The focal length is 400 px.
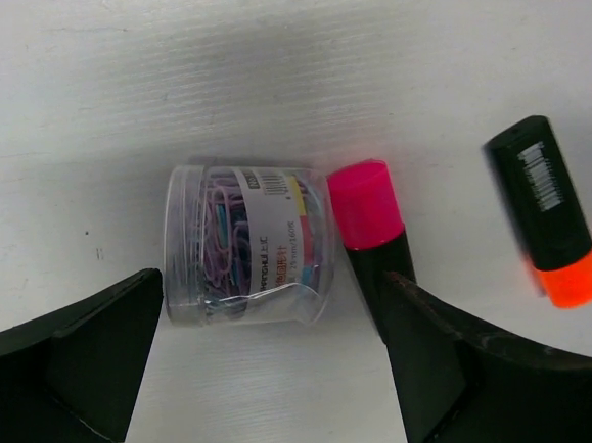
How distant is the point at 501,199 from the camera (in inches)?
7.37

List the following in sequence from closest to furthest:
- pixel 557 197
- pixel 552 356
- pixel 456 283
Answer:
1. pixel 552 356
2. pixel 557 197
3. pixel 456 283

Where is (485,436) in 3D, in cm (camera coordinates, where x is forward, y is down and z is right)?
(7.1, 3.8, 3.4)

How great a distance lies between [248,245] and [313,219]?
0.95 inches

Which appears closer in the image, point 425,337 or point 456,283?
point 425,337

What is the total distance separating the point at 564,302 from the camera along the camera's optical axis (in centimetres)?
20.6

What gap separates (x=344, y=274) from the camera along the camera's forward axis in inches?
7.83

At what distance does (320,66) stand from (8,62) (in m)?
0.109

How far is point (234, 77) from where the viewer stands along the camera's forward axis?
14.7cm

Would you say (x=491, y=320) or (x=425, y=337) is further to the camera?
(x=491, y=320)

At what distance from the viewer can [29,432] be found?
0.071 meters

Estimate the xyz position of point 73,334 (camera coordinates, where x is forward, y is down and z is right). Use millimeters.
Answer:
(87, 25, -50)

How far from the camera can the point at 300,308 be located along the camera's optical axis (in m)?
0.138

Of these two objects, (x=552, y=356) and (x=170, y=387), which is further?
(x=170, y=387)

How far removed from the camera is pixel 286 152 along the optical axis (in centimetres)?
16.4

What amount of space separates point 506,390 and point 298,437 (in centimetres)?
23.5

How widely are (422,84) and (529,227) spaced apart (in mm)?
83

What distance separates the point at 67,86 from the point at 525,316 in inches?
9.89

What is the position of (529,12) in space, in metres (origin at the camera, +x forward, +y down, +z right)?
(0.149, -0.075, 0.084)

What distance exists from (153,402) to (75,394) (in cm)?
16.4

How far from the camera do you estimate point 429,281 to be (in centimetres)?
20.7

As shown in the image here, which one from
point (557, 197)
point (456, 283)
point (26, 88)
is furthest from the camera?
point (456, 283)

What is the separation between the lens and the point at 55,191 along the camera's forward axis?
0.161 meters
